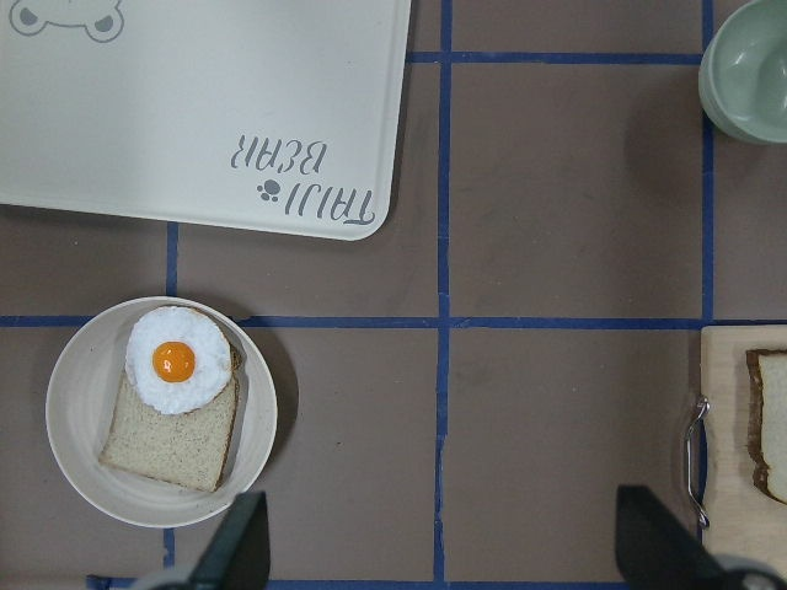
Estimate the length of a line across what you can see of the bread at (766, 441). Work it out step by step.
True size ≈ 12.4 cm
Edge pixels: (766, 350), (766, 494)
Apparent size = 494 - 350 = 144 px
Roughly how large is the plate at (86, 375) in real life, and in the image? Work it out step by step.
True size ≈ 19.9 cm
Edge pixels: (161, 296), (161, 526)
Apparent size = 526 - 296 = 230 px
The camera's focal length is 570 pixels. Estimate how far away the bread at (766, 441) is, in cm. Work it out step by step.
Depth = focal length · true size / apparent size = 570 · 12.4 / 144 = 49.1 cm
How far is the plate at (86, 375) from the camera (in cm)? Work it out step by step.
Depth = focal length · true size / apparent size = 570 · 19.9 / 230 = 49.3 cm
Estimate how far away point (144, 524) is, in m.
0.489
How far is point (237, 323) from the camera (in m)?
0.516
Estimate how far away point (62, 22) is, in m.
0.513
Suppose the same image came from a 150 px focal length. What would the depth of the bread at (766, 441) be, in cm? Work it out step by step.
Depth = focal length · true size / apparent size = 150 · 12.4 / 144 = 12.9 cm
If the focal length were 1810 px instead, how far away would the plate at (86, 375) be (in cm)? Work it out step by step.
Depth = focal length · true size / apparent size = 1810 · 19.9 / 230 = 156.6 cm
